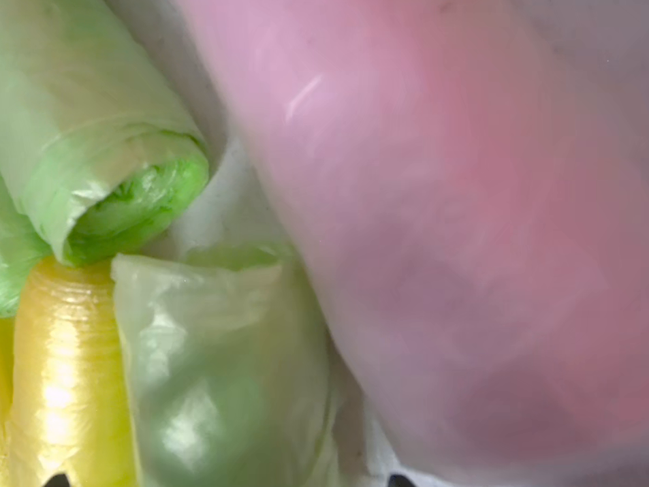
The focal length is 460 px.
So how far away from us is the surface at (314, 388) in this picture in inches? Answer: Somewhere near 4.1 inches.
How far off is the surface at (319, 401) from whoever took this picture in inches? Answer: 4.2 inches, roughly.
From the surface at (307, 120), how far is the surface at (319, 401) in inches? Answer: Best guess: 2.4 inches.
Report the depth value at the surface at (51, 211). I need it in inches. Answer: Somewhere near 4.2 inches.
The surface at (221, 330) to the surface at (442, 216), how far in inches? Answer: I'd say 1.8 inches.
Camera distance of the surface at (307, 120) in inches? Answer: It's 3.0 inches away.
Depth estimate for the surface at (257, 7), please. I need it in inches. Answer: Roughly 3.1 inches from the viewpoint.
